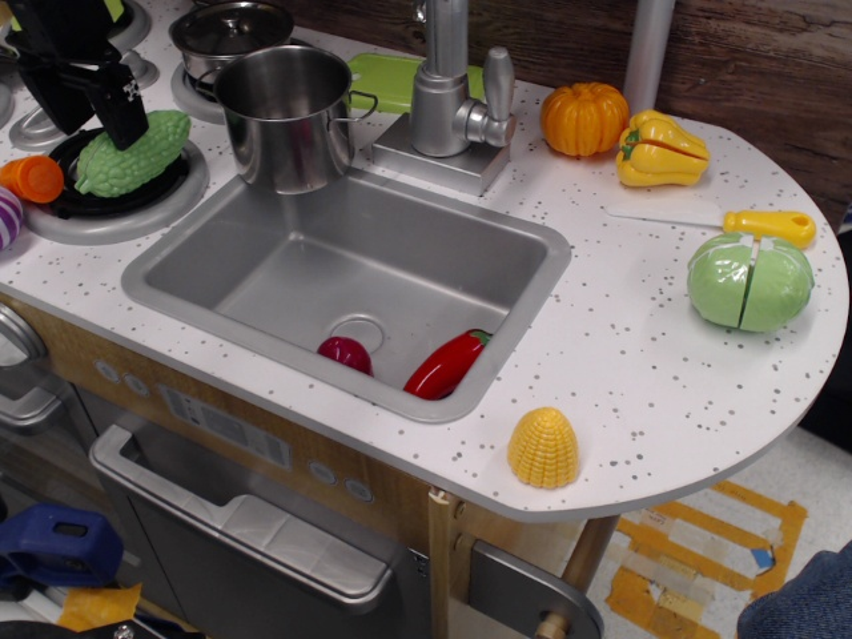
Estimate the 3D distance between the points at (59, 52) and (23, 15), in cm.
2.7
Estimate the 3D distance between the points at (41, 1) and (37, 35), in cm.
2.4
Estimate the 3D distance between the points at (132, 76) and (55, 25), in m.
0.05
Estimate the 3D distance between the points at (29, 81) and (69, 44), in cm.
5.4
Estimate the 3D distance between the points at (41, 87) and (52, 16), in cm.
6.7
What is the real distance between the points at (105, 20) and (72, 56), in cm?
3.6
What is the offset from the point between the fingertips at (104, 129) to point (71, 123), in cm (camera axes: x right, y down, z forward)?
-2.6, -0.6, 0.7
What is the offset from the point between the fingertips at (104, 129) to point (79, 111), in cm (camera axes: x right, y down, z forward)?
-2.1, -1.5, 1.0
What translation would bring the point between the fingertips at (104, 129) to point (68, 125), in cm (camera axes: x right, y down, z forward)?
-2.7, -0.4, 0.6
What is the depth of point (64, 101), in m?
0.55
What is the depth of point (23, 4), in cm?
47.3
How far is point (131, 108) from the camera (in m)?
0.53
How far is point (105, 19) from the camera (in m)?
0.51
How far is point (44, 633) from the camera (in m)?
0.26
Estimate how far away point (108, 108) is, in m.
0.50
